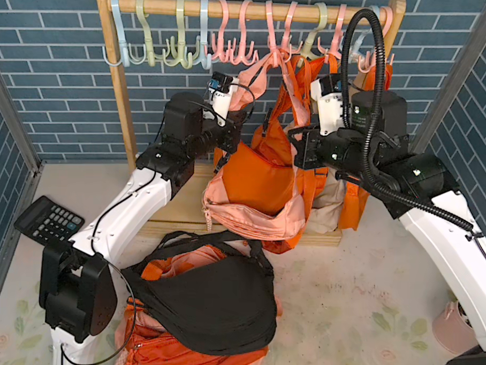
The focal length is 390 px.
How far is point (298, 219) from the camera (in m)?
0.796
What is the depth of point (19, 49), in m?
0.977
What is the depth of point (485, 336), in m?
0.445
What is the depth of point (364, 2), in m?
0.898
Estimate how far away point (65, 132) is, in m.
1.180
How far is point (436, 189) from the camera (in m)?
0.482
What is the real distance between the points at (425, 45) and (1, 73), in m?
1.076
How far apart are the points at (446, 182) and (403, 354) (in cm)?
54.8
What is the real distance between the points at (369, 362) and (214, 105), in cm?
64.3
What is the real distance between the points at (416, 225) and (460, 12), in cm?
71.0
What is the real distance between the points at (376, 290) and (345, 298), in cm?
8.1
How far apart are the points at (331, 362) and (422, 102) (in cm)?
75.6
